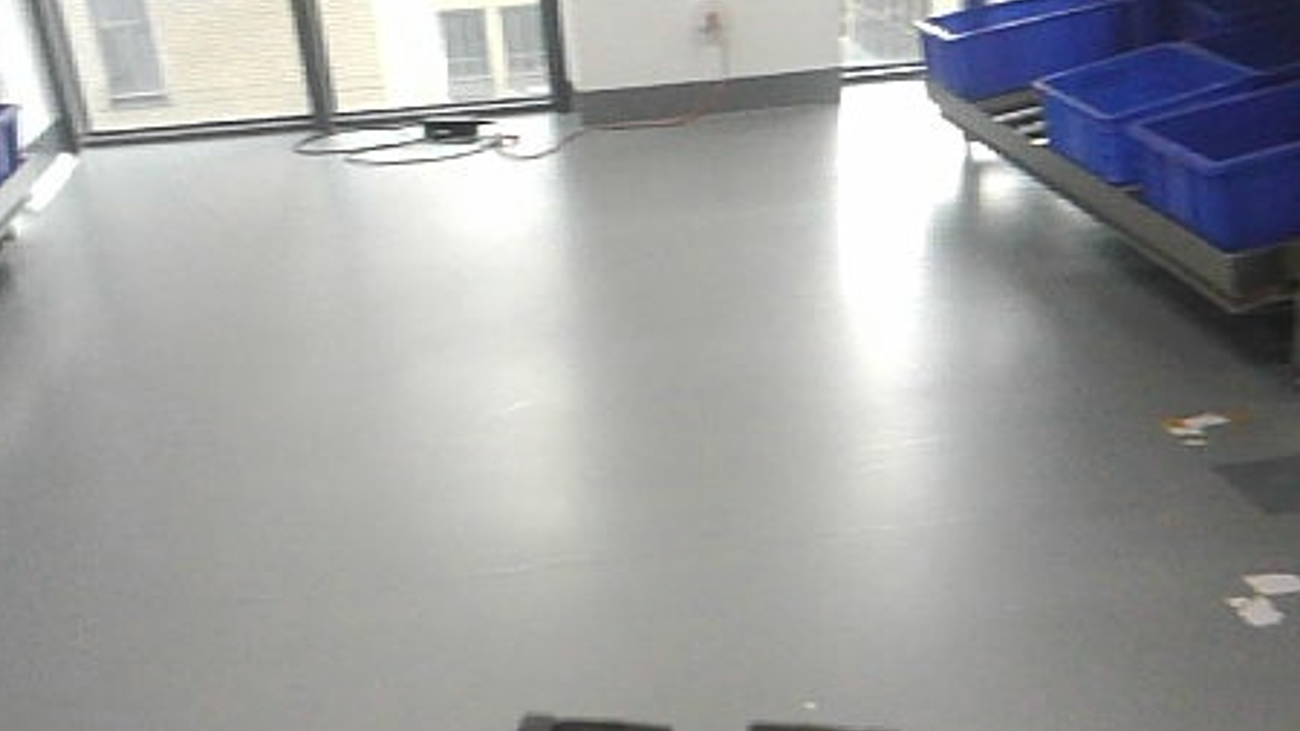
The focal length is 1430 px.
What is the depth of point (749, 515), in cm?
208.7
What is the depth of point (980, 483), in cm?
213.2
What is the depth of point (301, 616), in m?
1.90
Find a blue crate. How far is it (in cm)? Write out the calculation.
Pixel: (992, 50)
Endpoints: (928, 64), (1128, 18)
Apparent span = √((1128 - 928)² + (64 - 18)²) = 205 px
Actual span ≈ 49.8 cm
Depth = focal length · actual span / apparent span = 1430 · 49.8 / 205 = 347.4 cm
